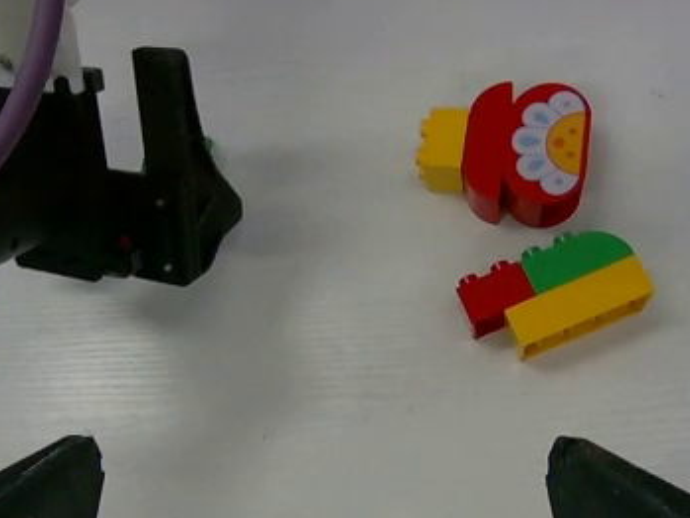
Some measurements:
Would 'it's to the right of the red lego at (487,297)' be a correct hint for locating the yellow brick at (596,299) in this photo? yes
A robot computes the horizontal offset from the yellow brick at (596,299) to the red lego at (487,297) in image pixels, with x increasing rightward. Is that offset negative or positive? negative
